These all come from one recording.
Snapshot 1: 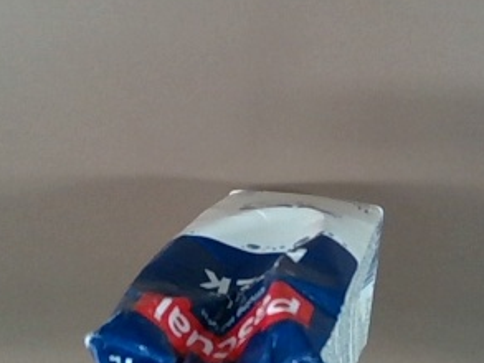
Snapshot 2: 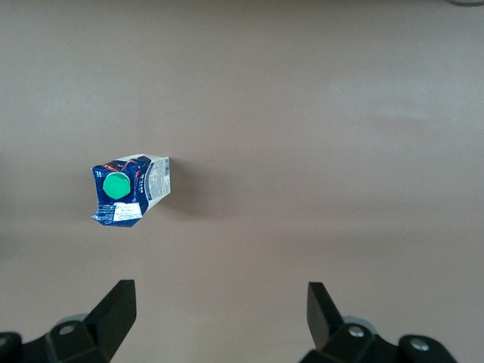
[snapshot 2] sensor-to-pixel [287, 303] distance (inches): 24.2
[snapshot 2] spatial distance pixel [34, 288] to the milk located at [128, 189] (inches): 16.3
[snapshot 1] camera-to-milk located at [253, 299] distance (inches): 5.9
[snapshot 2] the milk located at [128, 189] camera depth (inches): 14.2
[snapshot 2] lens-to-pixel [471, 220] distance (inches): 23.8
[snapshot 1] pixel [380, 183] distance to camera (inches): 14.1
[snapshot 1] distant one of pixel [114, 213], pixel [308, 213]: pixel [114, 213]
